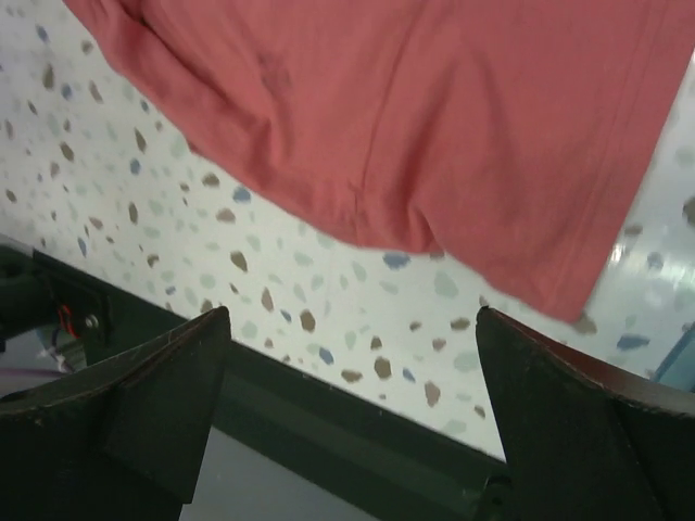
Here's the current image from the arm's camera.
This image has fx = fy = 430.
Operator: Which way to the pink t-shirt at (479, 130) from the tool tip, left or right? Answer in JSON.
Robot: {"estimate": "right"}
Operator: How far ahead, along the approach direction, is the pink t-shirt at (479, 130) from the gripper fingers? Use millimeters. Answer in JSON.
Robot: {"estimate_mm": 134}
